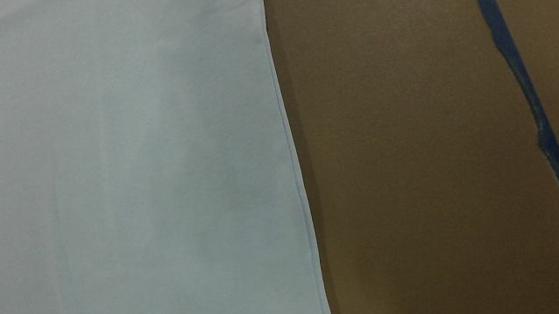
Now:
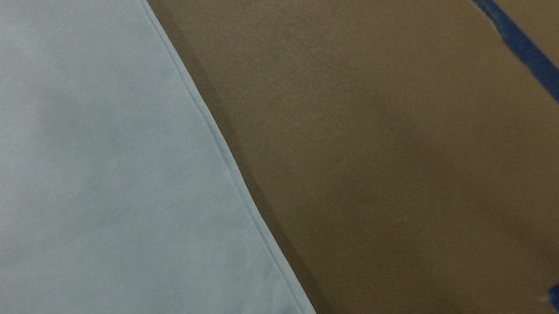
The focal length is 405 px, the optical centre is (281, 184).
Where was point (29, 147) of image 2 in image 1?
[173, 185]
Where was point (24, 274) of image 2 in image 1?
[155, 278]
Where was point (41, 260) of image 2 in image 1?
[168, 273]
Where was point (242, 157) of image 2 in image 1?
[323, 245]
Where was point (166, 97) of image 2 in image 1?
[277, 177]
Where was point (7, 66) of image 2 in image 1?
[168, 113]
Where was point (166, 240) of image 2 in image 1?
[254, 290]
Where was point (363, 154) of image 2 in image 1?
[415, 276]
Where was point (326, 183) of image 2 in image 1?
[380, 289]
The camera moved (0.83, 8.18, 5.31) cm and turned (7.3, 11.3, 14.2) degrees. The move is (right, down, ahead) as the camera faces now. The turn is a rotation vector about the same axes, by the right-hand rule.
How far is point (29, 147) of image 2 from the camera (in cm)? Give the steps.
Same point in image 1: (173, 185)
Lens distortion: small
Without the rotation = (173, 185) rotated by (-7.3, -11.3, -14.2) degrees = (91, 278)
Parallax in y = 278 - 147 = 131 px
Pixels from centre = 278 - 184 = 94 px
Depth = (focal length × move down - pixels from centre × move ahead) / parallax = (405 × 8.18 - 94 × 5.31) / 131 = (3312.9 - 499.14) / 131 = 2813.76 / 131 = 21.5 cm
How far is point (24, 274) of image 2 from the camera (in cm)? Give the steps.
Same point in image 1: (155, 278)
Lens distortion: small
Without the rotation = (155, 278) rotated by (-7.3, -11.3, -14.2) degrees = (91, 387)
Parallax in y = 387 - 274 = 113 px
Pixels from centre = 387 - 184 = 203 px
Depth = (focal length × move down - pixels from centre × move ahead) / parallax = (405 × 8.18 - 203 × 5.31) / 113 = (3312.9 - 1077.93) / 113 = 2234.97 / 113 = 19.8 cm
